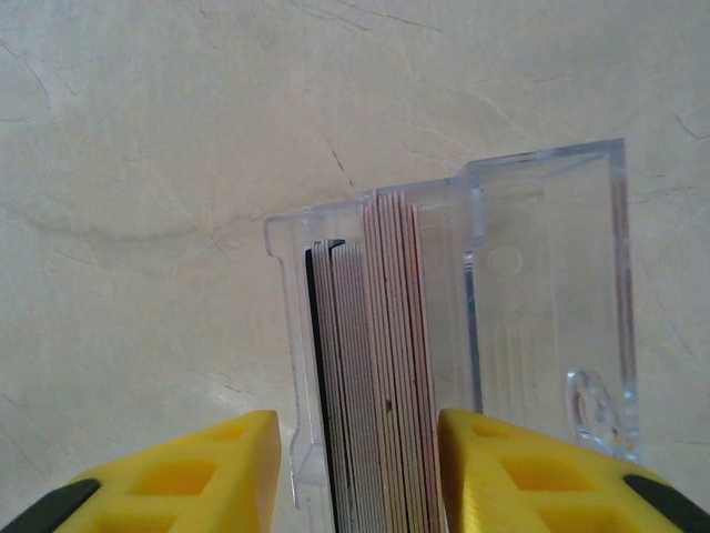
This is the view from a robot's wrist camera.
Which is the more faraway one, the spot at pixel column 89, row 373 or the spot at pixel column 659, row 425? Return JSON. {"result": "spot at pixel column 89, row 373"}
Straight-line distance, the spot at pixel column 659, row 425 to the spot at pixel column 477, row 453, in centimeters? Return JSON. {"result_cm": 12.5}
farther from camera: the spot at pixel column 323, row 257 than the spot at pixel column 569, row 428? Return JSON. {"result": false}
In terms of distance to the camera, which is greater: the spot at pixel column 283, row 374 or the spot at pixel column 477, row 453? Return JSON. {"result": "spot at pixel column 283, row 374"}
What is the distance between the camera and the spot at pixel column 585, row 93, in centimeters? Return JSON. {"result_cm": 15.1}
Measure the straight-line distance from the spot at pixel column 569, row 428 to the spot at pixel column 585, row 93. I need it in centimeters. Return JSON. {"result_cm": 12.2}
